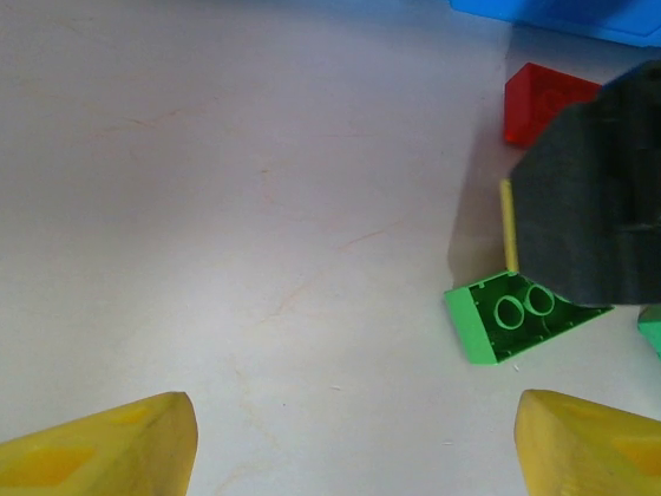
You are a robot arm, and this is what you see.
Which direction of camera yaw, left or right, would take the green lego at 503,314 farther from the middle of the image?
left
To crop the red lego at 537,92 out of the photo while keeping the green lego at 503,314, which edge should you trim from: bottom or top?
top
